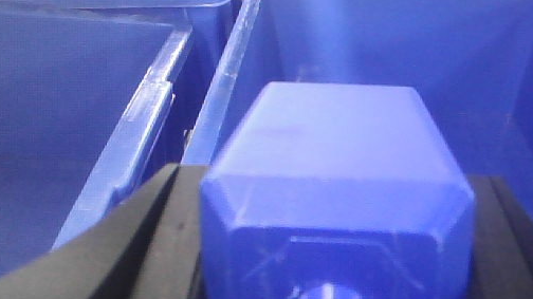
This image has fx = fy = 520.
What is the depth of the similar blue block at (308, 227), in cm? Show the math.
True size ≈ 3.9 cm
Edges: (202, 227), (472, 227)
Size in pixels = 472 − 202 = 270 px
Distance from the camera = focal length × true size ÷ size in pixels = 520 × 3.9 ÷ 270 = 7.5 cm
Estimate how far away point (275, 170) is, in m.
0.08
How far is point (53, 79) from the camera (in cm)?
51.8
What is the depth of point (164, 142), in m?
0.41
